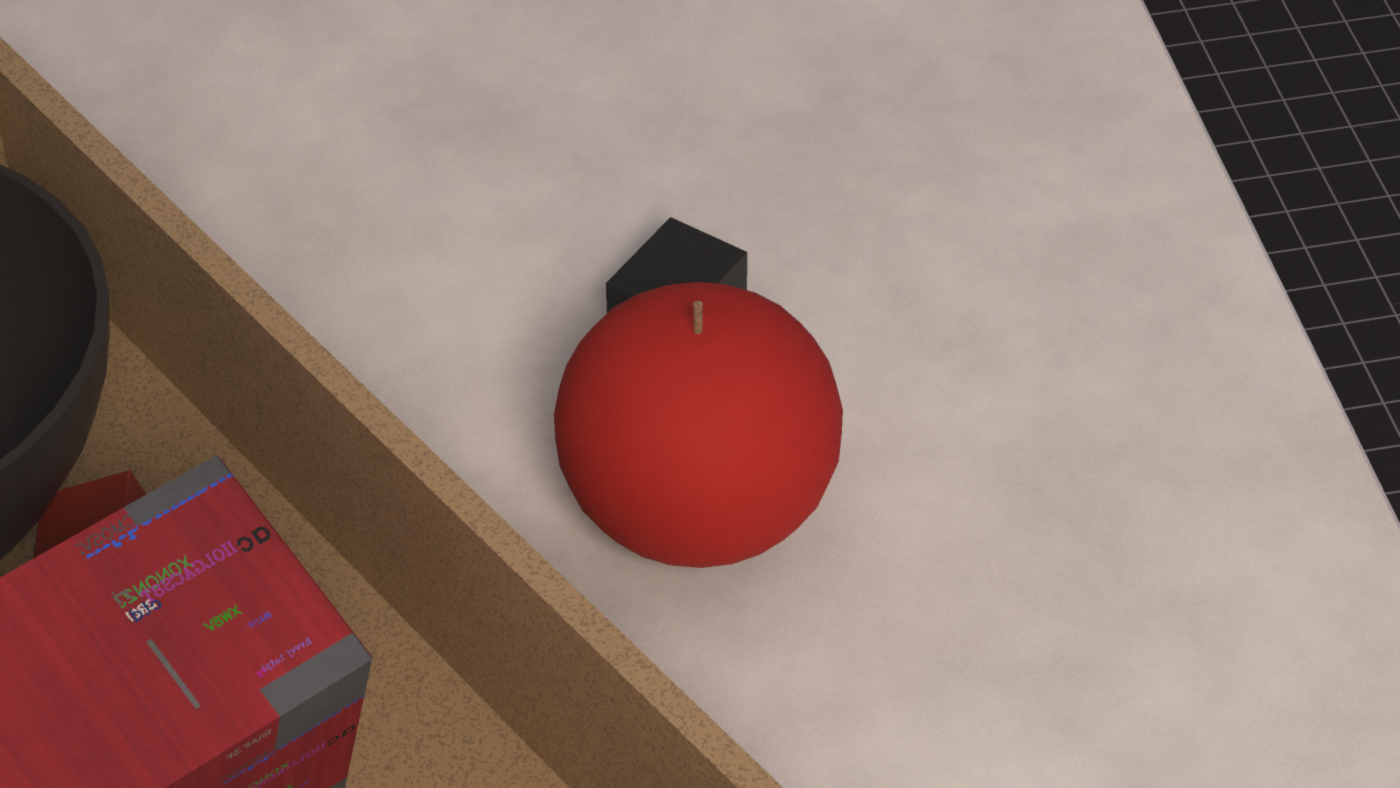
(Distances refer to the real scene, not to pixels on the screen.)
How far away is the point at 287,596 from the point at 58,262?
0.472 feet

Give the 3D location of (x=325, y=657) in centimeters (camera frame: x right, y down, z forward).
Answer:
(-8.8, 6.2, 69.4)

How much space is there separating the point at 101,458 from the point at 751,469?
20.1 centimetres

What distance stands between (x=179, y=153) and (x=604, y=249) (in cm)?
14.5

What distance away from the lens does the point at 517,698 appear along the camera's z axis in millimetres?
778

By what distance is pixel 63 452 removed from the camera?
728mm

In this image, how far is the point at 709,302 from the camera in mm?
805

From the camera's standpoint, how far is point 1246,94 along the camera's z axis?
226.1cm

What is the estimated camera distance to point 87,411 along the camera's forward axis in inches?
29.02

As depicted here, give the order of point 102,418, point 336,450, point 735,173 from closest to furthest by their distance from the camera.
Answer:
point 336,450 → point 102,418 → point 735,173

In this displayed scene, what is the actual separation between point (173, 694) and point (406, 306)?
9.69 inches

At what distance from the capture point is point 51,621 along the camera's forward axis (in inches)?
26.99

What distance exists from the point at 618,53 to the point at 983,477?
0.22 metres

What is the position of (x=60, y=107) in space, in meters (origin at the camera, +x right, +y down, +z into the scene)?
(-0.185, -0.083, 0.857)

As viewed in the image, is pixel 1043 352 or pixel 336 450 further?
pixel 1043 352

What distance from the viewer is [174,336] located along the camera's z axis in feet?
2.81

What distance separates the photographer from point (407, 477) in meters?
0.76

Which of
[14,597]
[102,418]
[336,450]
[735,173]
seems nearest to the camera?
[14,597]

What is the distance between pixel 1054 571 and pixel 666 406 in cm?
12.8

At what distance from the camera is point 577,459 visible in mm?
802

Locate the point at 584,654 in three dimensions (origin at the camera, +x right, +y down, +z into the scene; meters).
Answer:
(-0.028, 0.064, 0.727)

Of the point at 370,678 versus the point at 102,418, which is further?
the point at 102,418
